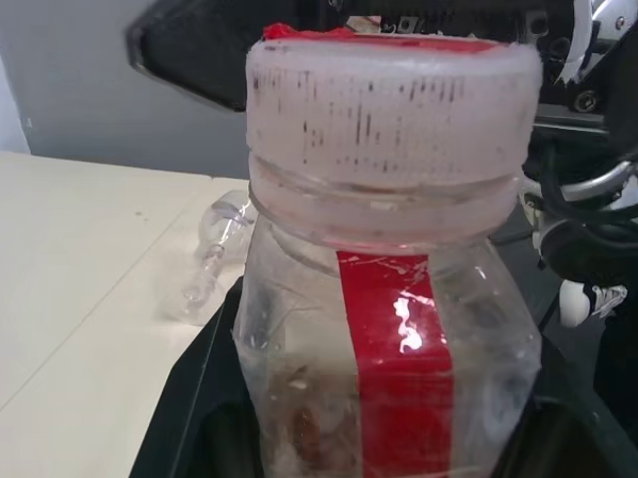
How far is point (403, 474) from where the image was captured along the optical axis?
0.202ft

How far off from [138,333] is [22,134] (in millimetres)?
642

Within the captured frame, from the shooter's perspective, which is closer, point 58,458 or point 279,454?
point 279,454

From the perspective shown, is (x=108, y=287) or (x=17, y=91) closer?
(x=108, y=287)

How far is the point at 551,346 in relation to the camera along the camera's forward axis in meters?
0.067

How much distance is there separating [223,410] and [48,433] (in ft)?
1.010

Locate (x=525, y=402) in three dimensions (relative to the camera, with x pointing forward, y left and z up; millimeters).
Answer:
(61, -30, -24)

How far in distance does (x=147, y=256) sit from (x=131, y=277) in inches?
1.58

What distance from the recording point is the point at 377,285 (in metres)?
0.060

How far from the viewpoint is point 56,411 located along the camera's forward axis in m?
0.303

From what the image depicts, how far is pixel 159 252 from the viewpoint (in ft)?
1.569

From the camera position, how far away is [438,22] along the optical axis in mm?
107

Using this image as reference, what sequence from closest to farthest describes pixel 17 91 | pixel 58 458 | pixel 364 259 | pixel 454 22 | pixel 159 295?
pixel 364 259
pixel 454 22
pixel 58 458
pixel 159 295
pixel 17 91

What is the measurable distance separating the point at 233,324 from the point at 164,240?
1.520 feet

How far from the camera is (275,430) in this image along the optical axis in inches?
2.47

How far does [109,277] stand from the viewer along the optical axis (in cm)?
43.8

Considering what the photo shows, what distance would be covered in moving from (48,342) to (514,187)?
40.5 centimetres

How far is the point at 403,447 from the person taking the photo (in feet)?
0.199

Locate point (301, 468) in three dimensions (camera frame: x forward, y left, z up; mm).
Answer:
(63, 2, -35)

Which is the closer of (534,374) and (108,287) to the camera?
(534,374)

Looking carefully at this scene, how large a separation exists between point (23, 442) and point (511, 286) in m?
0.342

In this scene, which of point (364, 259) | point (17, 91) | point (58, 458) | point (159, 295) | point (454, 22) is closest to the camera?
point (364, 259)

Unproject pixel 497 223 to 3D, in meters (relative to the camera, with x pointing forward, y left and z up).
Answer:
(0.063, -0.027, 0.002)
